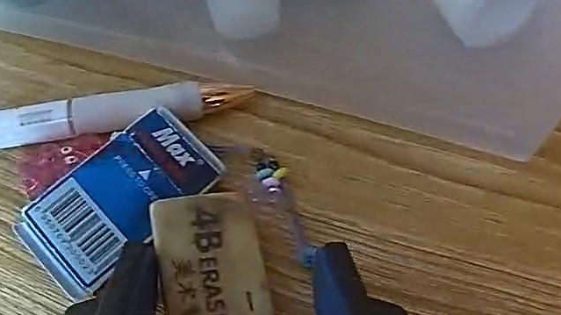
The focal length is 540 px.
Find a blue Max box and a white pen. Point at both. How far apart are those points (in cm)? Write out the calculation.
Blue Max box: pixel (118, 203), depth ≈ 13.4 cm
White pen: pixel (57, 119), depth ≈ 15.0 cm
Offset in the image plane ≈ 3.0 cm
Depth offset = 15.0 − 13.4 = 1.6 cm
Distance = √(offset in the image plane² + depth offset²) = √(3.0² + 1.6²) = 3.4 cm
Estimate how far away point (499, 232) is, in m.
0.132
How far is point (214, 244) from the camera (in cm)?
12.0
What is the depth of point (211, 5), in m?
0.139
